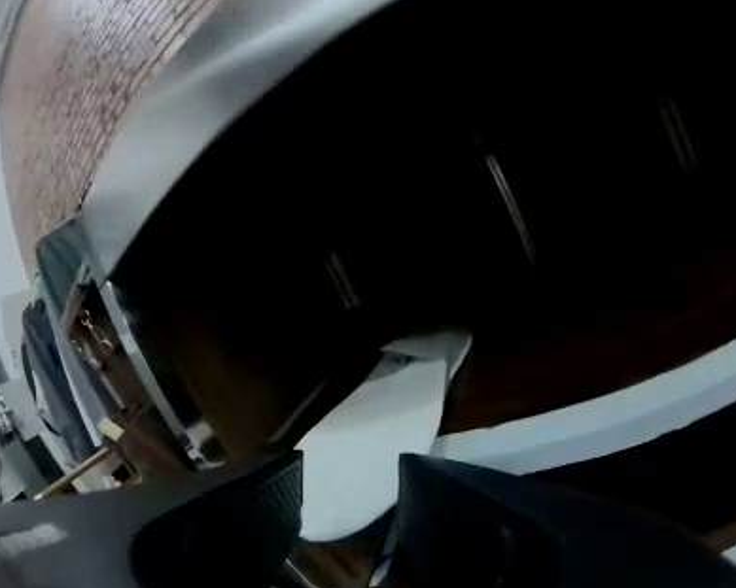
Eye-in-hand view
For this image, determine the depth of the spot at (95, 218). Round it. Approximately 8 in.
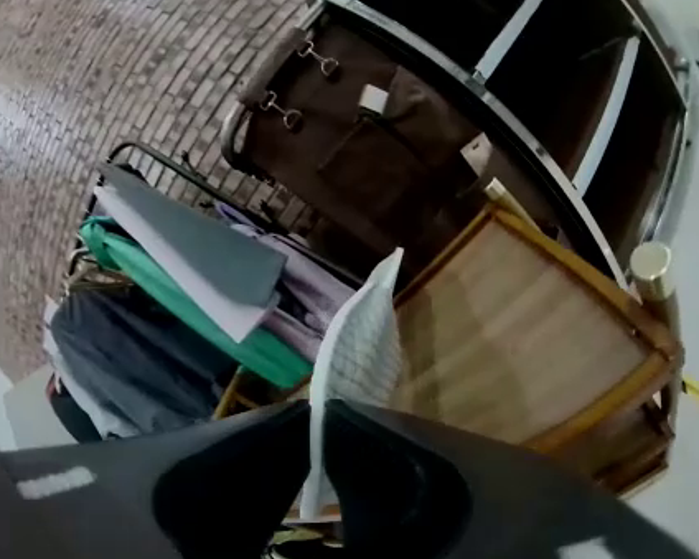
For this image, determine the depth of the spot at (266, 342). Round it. Approximately 20 in.
